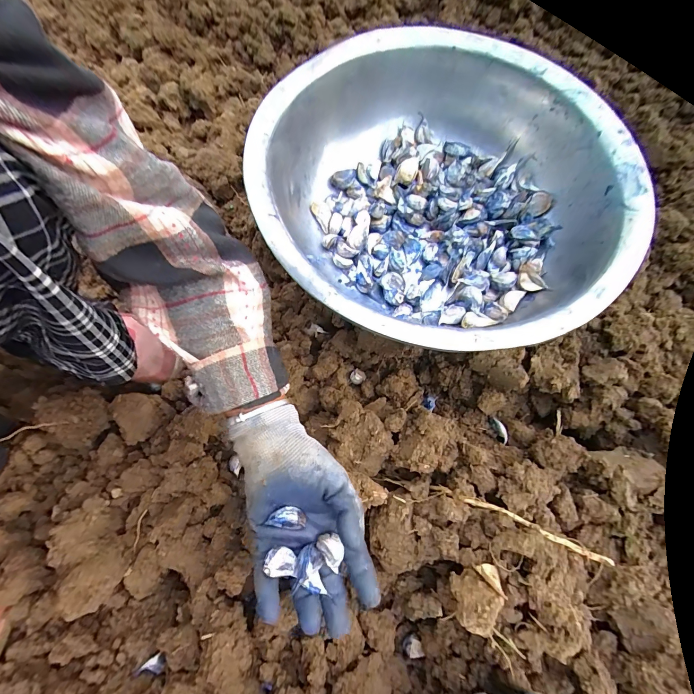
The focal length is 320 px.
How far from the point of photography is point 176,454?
0.37 metres

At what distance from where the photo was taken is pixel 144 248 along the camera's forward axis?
22.1cm

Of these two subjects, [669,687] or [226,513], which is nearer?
[669,687]

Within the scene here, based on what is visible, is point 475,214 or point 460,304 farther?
point 475,214

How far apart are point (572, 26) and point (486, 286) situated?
725mm

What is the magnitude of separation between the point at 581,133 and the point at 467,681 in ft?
1.79

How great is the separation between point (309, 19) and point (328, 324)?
0.81 metres

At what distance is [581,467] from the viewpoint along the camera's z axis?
32.7 centimetres

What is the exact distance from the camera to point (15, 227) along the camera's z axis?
0.522ft

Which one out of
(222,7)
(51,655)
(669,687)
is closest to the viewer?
(669,687)

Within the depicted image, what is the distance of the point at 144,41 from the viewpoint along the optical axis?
2.536 feet

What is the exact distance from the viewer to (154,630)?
0.35 m

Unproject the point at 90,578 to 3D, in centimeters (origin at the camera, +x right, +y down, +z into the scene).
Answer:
(-25.4, 22.9, 31.8)

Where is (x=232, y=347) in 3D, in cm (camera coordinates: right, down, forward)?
(-9.5, 0.0, 26.6)

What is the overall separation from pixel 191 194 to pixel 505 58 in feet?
1.23

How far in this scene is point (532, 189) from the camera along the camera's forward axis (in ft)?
1.29

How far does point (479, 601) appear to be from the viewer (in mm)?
253

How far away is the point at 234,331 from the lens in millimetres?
261

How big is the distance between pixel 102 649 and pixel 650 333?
2.238 ft

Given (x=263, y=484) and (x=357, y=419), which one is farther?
(x=357, y=419)

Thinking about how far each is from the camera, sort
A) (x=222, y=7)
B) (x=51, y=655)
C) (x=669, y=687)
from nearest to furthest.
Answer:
(x=669, y=687) < (x=51, y=655) < (x=222, y=7)

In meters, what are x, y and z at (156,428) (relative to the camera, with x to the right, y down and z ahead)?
(-0.249, 0.107, 0.419)

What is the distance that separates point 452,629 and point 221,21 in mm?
1335
